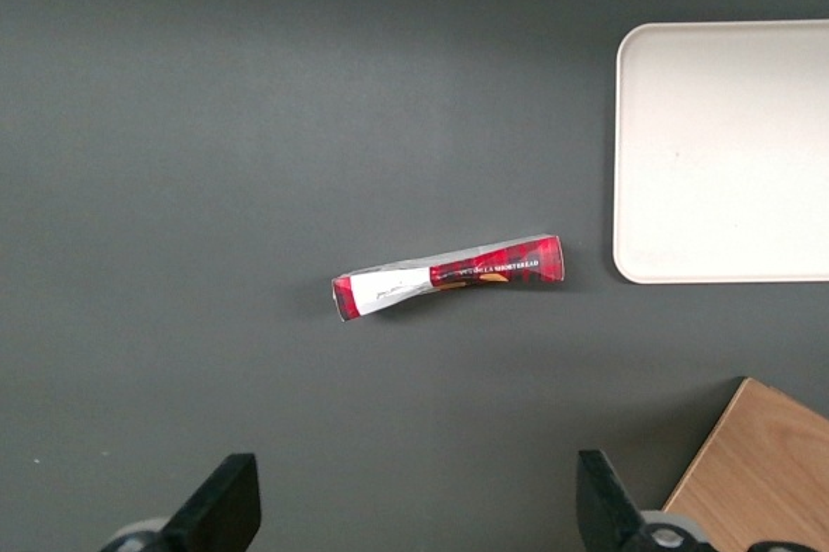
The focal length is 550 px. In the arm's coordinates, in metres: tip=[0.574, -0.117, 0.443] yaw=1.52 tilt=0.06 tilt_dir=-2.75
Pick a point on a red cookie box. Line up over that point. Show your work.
Red cookie box: at (450, 276)
Spot straight below the gripper: (451, 284)
Error right in the image ≈ 0.003 m
Error up in the image ≈ 0.021 m
Image right, in the arm's axes = (cos(yaw), sin(yaw)) = (cos(1.52), sin(1.52)) = (0.051, 0.999)
Image up, in the arm's axes = (-sin(yaw), cos(yaw)) = (-0.999, 0.051)
Move = error right × image right + error up × image up = 0.003 × (0.051, 0.999) + 0.021 × (-0.999, 0.051) = (-0.021, 0.004) m
Target = tip + move = (0.574, -0.117) + (-0.021, 0.004) = (0.553, -0.113) m
Length of the move = √((-0.021)² + 0.004²) = 0.021 m
Lined up before the move (within 0.02 m)? 0.021 ≥ 0.02, so no
